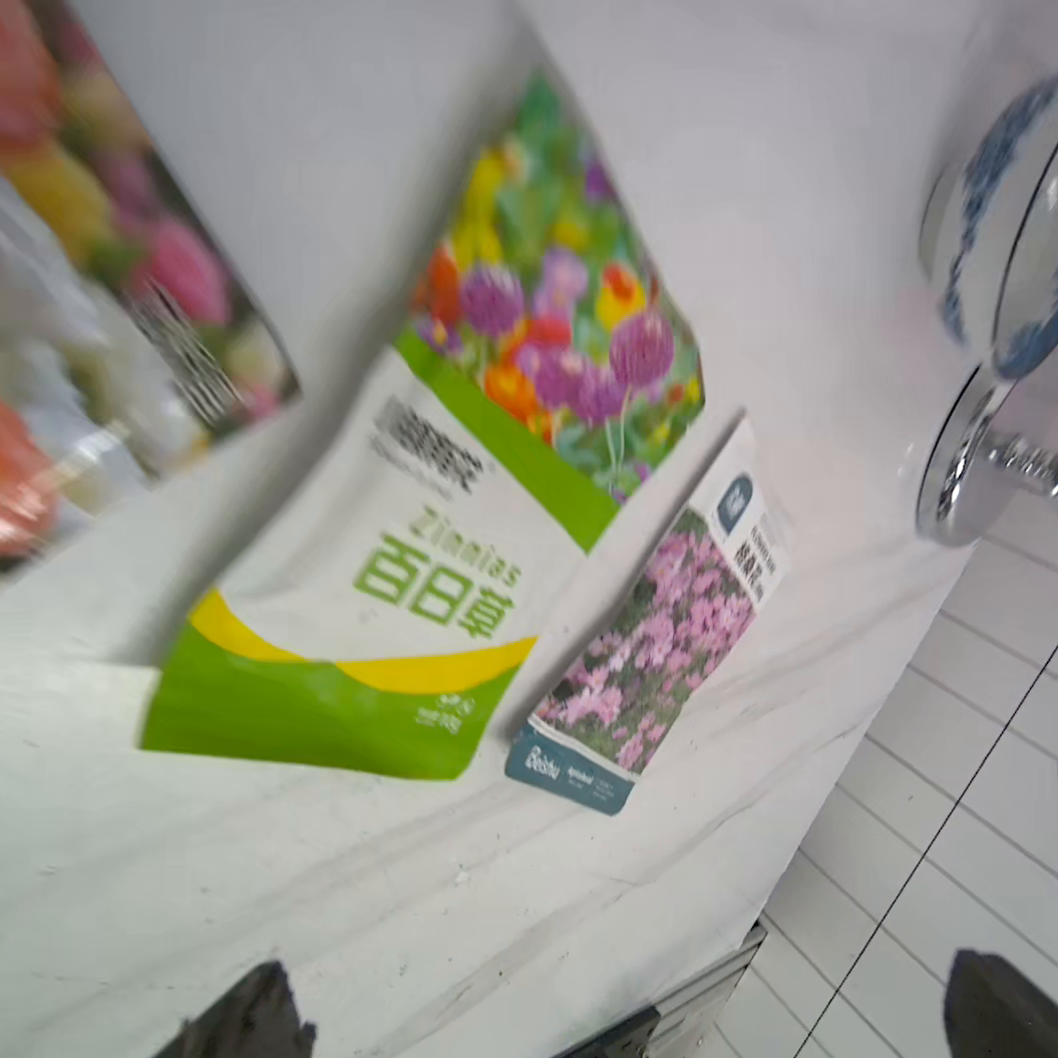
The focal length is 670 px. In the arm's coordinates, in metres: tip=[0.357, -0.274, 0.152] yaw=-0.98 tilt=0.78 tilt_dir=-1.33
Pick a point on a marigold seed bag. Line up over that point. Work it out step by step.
Marigold seed bag: pixel (352, 648)
Spot straight below the gripper: (250, 562)
Error right in the picture ≈ 0.018 m
Error up in the picture ≈ -0.038 m
Picture right, in the arm's axes = (cos(yaw), sin(yaw)) = (cos(-0.98), sin(-0.98)) = (0.557, -0.830)
Picture up, in the arm's axes = (-sin(yaw), cos(yaw)) = (0.830, 0.557)
Move = error right * picture right + error up * picture up = 0.018 * (0.557, -0.830) + (-0.038) * (0.830, 0.557) = (-0.022, -0.036) m
New position = tip + move = (0.357, -0.274) + (-0.022, -0.036) = (0.335, -0.310) m
Distance to move = sqrt((-0.022)^2 + (-0.036)^2) = 0.042 m
Lined up before the move (within 0.02 m)? 0.042 >= 0.02, so no
